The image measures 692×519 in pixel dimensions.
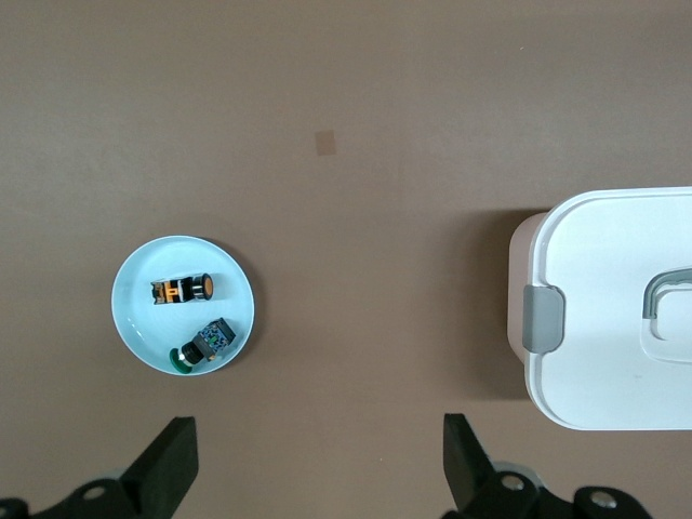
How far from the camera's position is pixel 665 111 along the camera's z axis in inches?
20.16

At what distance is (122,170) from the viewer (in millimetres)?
532

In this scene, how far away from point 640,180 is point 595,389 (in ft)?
0.947

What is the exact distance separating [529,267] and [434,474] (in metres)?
0.353

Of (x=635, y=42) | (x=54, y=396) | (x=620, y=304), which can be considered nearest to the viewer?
(x=620, y=304)

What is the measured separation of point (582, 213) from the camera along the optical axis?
14.85 inches

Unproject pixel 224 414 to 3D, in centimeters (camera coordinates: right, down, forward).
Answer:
(-17.3, 20.8, 57.7)

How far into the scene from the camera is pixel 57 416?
58.1 centimetres

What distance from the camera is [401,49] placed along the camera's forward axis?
0.506m

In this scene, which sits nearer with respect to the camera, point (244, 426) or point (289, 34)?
point (289, 34)

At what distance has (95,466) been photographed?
1.941 feet

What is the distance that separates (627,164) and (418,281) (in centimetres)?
29.9

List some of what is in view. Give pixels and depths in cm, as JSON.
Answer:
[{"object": "box", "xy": [616, 307], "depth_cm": 39.0}]

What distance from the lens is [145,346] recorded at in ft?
1.823

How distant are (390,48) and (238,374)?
464mm

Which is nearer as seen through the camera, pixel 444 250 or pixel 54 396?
pixel 444 250

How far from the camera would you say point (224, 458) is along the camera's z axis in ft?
1.926

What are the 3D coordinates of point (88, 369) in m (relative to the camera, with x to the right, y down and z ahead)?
(-0.359, 0.145, 0.571)
